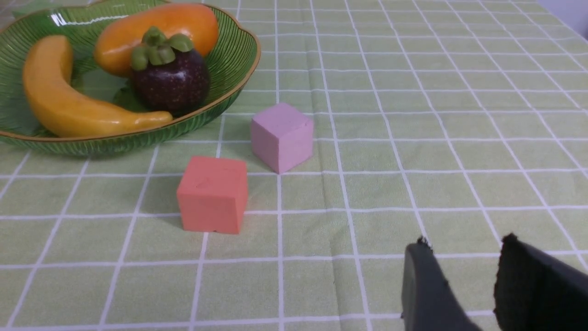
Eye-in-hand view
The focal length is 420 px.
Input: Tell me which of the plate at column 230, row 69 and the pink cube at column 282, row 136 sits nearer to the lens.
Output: The pink cube.
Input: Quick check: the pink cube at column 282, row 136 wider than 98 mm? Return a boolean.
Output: False
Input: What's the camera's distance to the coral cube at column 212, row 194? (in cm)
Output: Roughly 25.5 cm.
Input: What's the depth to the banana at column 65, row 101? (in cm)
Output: Roughly 32.2 cm.
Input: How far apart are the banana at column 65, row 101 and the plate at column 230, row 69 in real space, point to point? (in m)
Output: Roughly 0.157 m.
